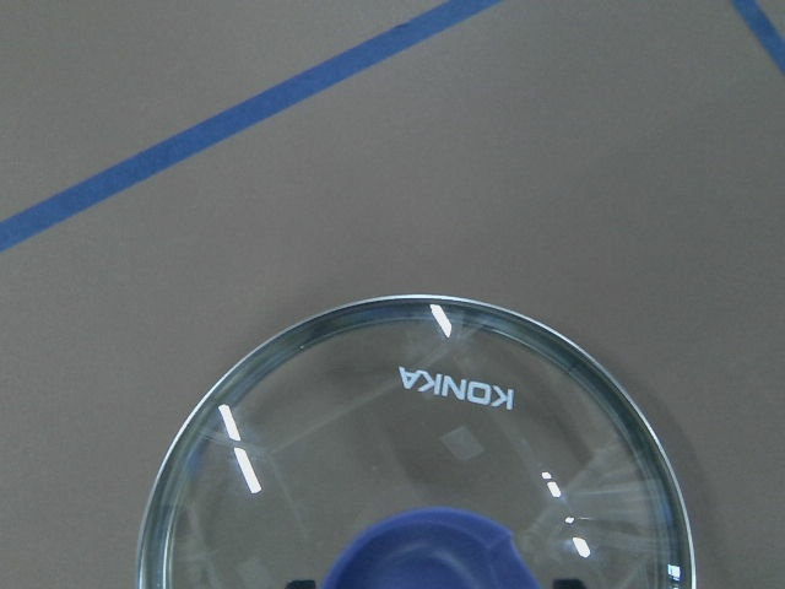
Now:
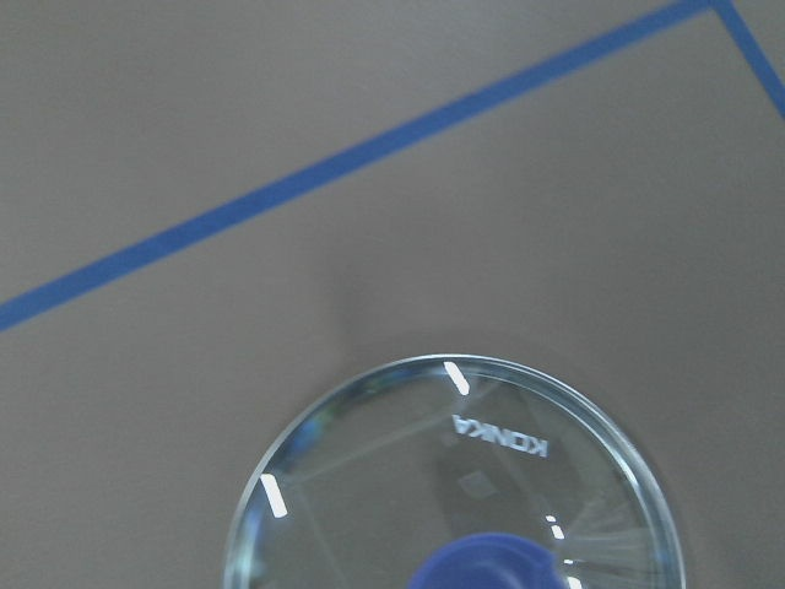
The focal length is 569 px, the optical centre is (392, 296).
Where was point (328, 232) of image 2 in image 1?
[233, 188]
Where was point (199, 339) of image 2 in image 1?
[92, 316]
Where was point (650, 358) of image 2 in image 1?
[607, 307]
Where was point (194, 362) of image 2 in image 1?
[88, 343]
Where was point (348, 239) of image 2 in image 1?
[258, 195]
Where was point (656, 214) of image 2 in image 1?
[606, 145]
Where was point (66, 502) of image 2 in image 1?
out of view
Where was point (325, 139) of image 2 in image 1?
[226, 84]
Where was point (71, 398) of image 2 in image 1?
out of view
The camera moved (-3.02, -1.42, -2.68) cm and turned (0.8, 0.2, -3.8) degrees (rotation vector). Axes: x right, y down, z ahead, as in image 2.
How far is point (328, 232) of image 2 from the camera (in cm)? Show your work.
Match in image 1: (233, 188)
Lens distortion: small
With the camera's turn undone = (233, 188) rotated by (-0.8, -0.2, 3.8) degrees = (239, 186)
Shift in x = 239 - 328 = -89 px
Pixels from centre = 239 - 392 = -153 px
Depth = (focal length × move right - pixels from centre × move ahead) / shift = (569 × (-3.02) - (-153) × (-2.68)) / (-89) = (-1718.38 - 410.04) / (-89) = -2128.42 / (-89) = 23.9 cm
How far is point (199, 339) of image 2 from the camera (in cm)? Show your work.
Match in image 1: (92, 316)
Lens distortion: small
With the camera's turn undone = (92, 316) rotated by (-0.8, -0.2, 3.8) degrees = (88, 304)
Shift in x = 88 - 199 = -111 px
Pixels from centre = 88 - 392 = -304 px
Depth = (focal length × move right - pixels from centre × move ahead) / shift = (569 × (-3.02) - (-304) × (-2.68)) / (-111) = (-1718.38 - 814.72) / (-111) = -2533.1 / (-111) = 22.8 cm
